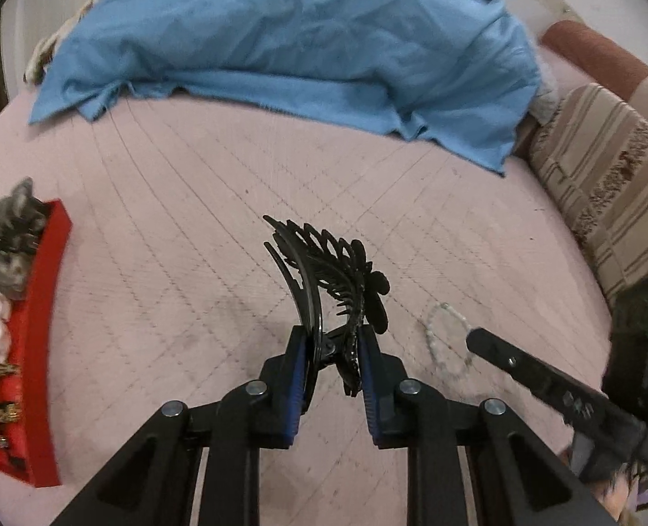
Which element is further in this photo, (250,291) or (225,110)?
(225,110)

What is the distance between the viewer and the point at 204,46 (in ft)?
0.987

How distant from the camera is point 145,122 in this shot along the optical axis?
292mm

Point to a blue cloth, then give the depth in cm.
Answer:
[291, 39], 31.9 cm

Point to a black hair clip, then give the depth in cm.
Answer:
(331, 275), 14.4 cm

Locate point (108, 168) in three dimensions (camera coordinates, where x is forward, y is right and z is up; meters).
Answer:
(0.234, -0.247, 0.106)

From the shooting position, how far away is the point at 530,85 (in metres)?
0.375

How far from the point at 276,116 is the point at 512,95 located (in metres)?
0.478

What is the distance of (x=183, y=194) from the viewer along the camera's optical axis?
24.2 cm

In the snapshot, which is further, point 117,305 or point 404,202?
point 404,202

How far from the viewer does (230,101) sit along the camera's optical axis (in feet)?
1.177

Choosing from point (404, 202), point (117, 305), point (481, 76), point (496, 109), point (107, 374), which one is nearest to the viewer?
point (107, 374)

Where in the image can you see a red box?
[47, 311]

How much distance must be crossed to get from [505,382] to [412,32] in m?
0.497

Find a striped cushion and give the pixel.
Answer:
[618, 184]

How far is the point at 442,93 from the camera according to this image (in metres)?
0.416

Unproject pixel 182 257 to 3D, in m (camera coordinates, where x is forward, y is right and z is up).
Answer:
(0.207, -0.116, 0.004)

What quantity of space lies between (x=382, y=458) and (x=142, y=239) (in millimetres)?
258

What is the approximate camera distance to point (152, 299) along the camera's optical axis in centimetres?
18.2

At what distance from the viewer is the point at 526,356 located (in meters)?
0.128

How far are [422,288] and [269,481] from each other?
210 millimetres
